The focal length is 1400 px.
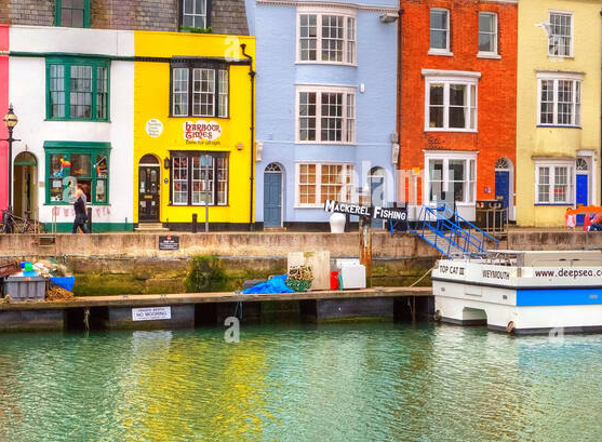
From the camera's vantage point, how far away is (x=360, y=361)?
34216 mm

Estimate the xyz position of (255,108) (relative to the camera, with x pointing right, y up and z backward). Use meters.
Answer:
(-1.57, 3.92, -49.28)

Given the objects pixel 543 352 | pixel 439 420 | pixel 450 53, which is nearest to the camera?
pixel 439 420

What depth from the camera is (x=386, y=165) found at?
51.2 meters

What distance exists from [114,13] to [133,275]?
11054 mm

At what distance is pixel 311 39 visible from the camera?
165 ft

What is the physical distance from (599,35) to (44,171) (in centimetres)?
2267

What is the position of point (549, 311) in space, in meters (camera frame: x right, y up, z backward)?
(6.91, -2.53, -38.68)

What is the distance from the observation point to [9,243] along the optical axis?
39852 mm

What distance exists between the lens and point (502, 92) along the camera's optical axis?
5309 cm

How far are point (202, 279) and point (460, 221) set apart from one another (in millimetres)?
11255

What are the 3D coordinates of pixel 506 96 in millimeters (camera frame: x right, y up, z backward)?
(7816, 4738, -53136)

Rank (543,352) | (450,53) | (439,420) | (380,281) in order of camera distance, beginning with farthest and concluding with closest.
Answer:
1. (450,53)
2. (380,281)
3. (543,352)
4. (439,420)

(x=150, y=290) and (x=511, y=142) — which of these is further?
(x=511, y=142)

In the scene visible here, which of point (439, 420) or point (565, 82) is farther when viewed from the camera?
point (565, 82)

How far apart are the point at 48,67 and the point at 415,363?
759 inches

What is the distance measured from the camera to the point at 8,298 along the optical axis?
38.7m

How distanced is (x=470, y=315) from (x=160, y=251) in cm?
934

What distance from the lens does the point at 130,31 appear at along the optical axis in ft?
157

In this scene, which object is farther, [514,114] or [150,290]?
[514,114]

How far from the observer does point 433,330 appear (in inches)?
1594

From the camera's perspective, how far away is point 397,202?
50.5m

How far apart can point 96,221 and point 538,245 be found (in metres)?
14.8
